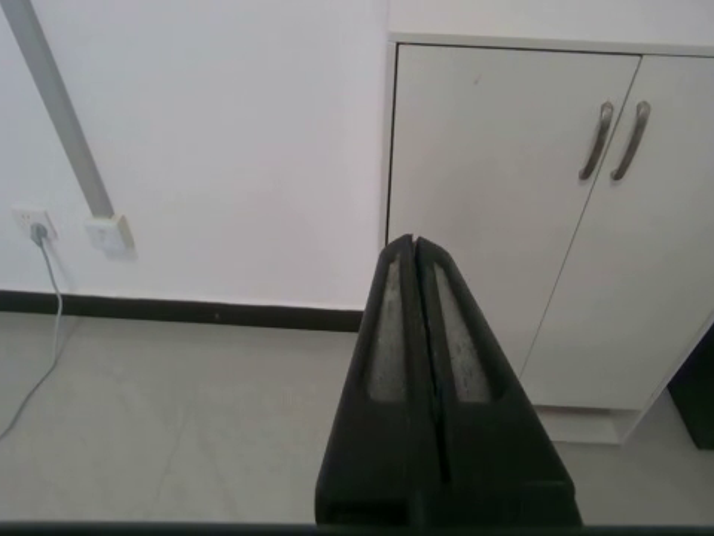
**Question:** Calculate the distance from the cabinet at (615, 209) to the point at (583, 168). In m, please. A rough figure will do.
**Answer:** Around 0.07 metres.

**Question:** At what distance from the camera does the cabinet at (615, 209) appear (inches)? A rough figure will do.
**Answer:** I'd say 21 inches.

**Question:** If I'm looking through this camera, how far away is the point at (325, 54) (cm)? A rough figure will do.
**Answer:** It's about 69 centimetres away.

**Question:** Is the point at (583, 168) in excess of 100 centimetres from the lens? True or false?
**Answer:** false

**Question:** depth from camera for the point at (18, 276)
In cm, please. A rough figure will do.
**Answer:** Roughly 104 centimetres from the viewpoint.

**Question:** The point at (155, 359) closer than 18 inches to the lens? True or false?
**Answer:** false

